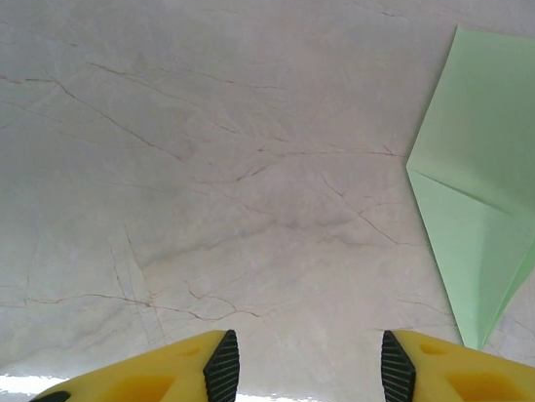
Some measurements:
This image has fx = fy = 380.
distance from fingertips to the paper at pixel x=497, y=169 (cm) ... 21
